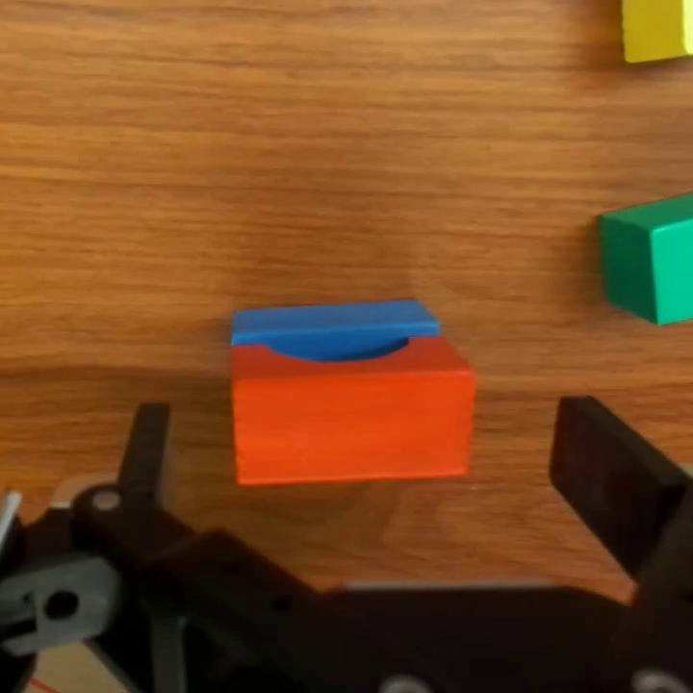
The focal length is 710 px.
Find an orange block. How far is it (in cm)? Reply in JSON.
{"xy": [353, 423], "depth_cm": 18.0}
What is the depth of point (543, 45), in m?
0.206
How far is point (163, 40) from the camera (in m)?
0.206
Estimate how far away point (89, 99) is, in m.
0.211
